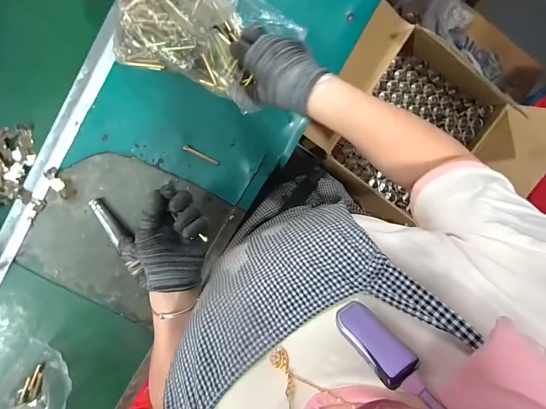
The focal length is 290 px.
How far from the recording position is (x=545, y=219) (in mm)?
236

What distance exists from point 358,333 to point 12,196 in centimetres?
55.2

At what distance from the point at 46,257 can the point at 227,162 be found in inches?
13.33

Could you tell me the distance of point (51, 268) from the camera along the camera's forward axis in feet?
1.590

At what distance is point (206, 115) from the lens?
44.4 cm

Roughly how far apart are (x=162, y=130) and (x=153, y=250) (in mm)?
205

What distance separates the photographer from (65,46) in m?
0.490

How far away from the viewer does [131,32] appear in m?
0.384

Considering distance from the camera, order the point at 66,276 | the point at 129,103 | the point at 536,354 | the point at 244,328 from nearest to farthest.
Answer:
the point at 536,354 → the point at 244,328 → the point at 129,103 → the point at 66,276

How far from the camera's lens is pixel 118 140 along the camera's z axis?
45.5 cm

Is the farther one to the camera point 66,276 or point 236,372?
point 66,276

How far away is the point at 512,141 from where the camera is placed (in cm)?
51.9

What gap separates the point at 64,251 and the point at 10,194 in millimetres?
120

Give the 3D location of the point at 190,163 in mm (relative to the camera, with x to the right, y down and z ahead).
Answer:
(-131, -66, 463)

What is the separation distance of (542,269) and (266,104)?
12.47 inches

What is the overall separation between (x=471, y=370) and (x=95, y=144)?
0.517 metres

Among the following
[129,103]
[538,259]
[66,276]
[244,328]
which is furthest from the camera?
[66,276]

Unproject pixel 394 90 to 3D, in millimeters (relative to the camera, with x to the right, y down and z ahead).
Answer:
(250, -233, 600)

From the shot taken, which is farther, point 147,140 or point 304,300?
point 147,140

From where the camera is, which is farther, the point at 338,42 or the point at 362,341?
the point at 338,42

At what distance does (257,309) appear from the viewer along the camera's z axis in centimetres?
25.6

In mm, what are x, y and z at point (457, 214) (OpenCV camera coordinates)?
(167, 9, 266)

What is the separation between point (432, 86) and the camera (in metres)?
0.598
